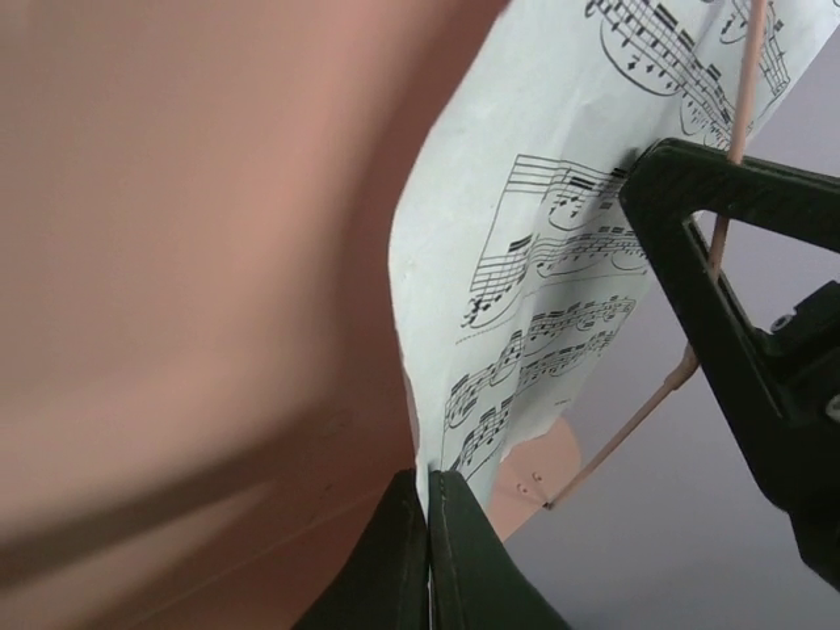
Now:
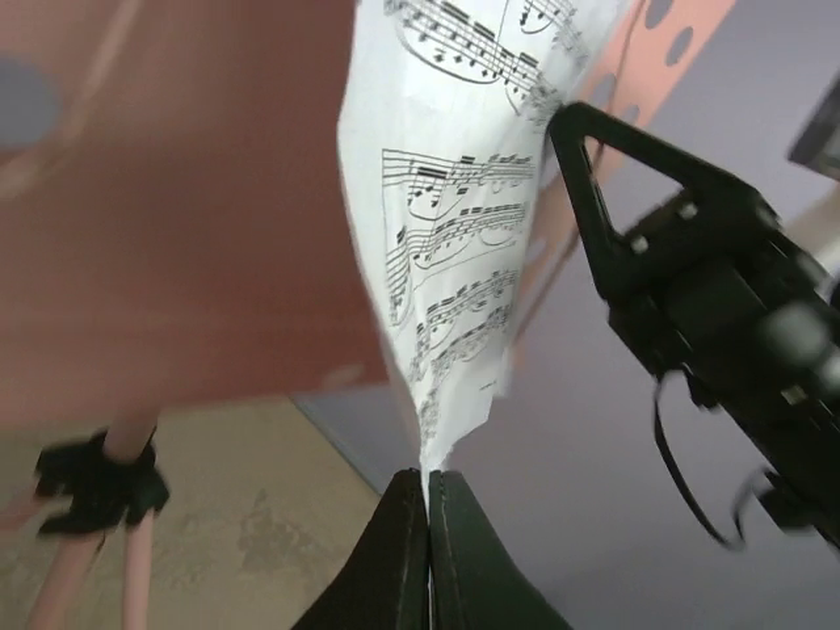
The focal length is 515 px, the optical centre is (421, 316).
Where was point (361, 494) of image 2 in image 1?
hidden
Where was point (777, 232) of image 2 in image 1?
moved
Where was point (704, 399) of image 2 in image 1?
moved
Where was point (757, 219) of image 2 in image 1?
moved
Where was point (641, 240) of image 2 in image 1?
moved
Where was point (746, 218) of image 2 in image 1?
moved
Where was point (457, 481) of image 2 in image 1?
on the gripper
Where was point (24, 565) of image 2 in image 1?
out of view
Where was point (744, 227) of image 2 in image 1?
moved
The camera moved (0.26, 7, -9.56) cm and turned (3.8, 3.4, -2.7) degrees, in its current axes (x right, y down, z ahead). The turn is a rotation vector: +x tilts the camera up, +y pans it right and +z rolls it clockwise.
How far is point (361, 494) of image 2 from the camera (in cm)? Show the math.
In image 1: hidden, so can't triangulate
Depth by eye ≈ 76.0 cm
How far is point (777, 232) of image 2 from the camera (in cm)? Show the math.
In image 1: it moved, so can't triangulate
Depth by eye ≈ 18.2 cm
